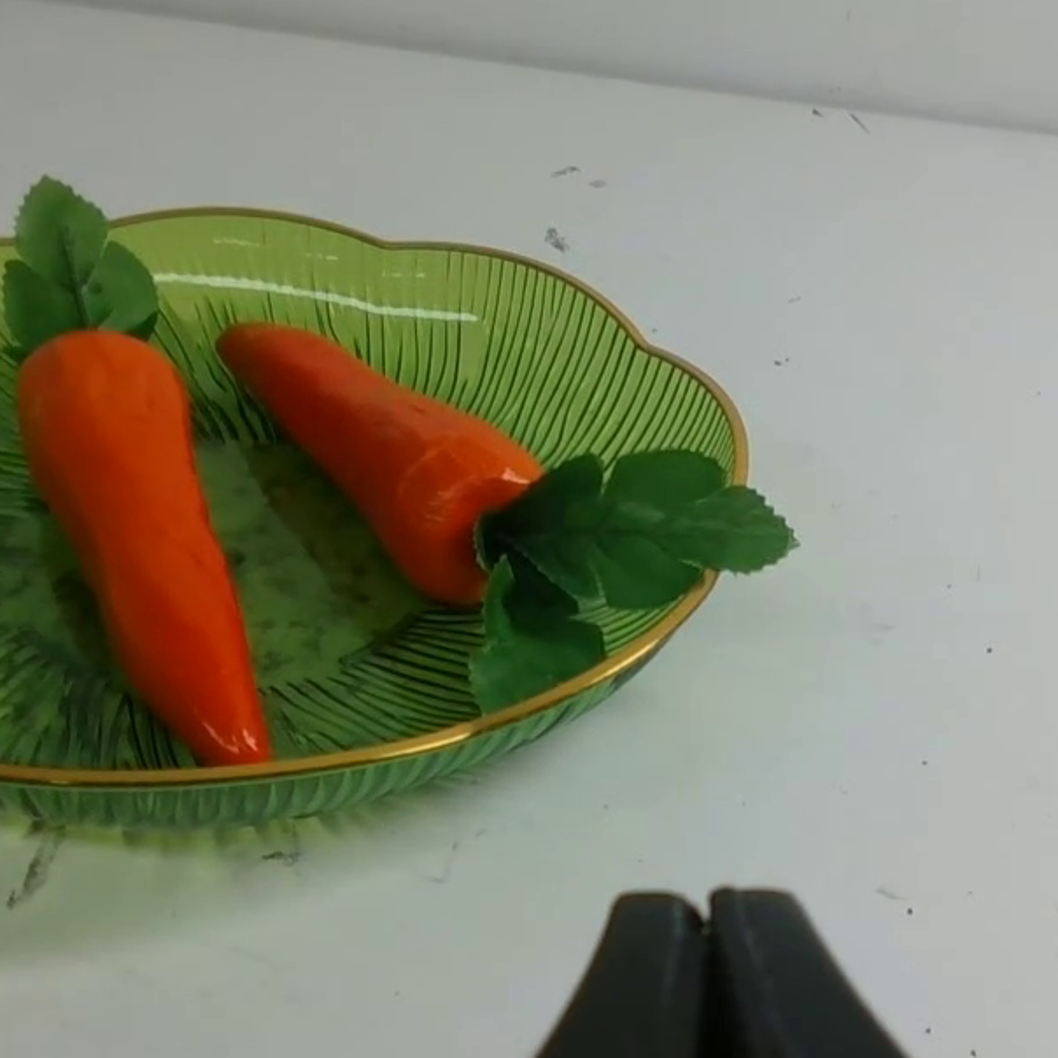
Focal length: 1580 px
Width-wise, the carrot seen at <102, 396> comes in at 3.8 cm.
